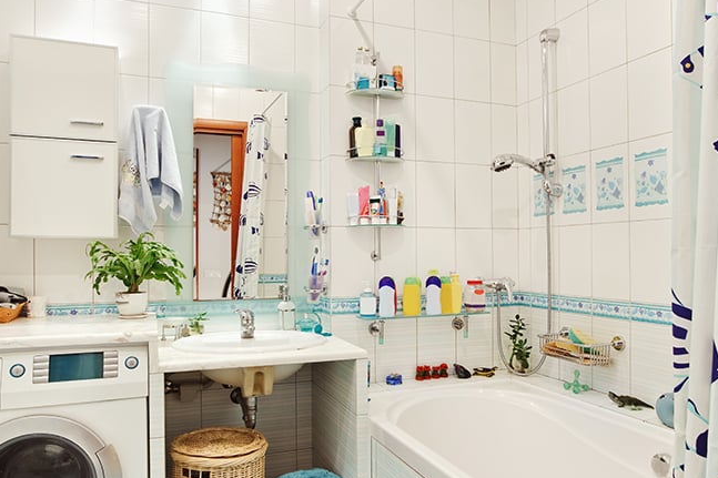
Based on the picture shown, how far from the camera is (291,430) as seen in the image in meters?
2.73

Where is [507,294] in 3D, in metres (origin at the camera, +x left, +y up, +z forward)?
(-0.75, -0.28, 2.85)

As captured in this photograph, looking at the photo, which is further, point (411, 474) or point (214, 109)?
point (214, 109)

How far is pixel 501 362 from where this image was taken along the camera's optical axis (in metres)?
2.88

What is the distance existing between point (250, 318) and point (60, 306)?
78 centimetres

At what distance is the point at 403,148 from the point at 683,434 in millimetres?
2082

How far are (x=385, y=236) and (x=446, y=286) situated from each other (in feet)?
1.22

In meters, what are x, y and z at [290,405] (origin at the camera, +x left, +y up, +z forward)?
(0.33, -0.80, 2.74)

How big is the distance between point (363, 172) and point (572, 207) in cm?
96

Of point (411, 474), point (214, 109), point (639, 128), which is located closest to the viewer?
point (411, 474)

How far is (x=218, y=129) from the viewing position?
2667 millimetres

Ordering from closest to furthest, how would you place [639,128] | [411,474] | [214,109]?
[411,474]
[639,128]
[214,109]

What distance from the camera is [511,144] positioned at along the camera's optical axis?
2952mm

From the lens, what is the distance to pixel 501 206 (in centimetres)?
292

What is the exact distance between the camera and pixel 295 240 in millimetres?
2794

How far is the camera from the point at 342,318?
2.62 meters

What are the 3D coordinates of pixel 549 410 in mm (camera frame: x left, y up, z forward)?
(-784, -707, 2306)

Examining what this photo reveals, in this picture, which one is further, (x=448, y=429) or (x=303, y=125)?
(x=303, y=125)

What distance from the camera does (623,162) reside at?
7.45 feet

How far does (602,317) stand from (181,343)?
1.72 meters

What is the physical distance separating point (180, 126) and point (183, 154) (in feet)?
0.40

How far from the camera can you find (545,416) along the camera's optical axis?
2.30 meters

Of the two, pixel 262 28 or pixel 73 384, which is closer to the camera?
pixel 73 384
